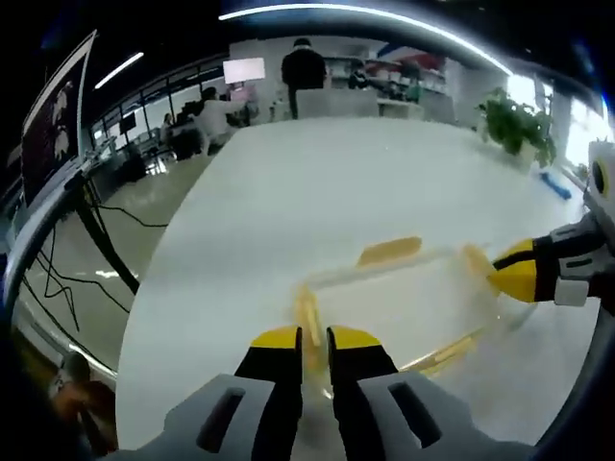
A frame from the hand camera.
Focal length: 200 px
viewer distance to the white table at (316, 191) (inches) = 12
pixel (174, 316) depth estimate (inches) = 6
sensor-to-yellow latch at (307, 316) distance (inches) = 6
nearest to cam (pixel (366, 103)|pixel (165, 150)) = pixel (366, 103)
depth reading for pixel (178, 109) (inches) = 134
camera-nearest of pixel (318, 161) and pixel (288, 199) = pixel (288, 199)
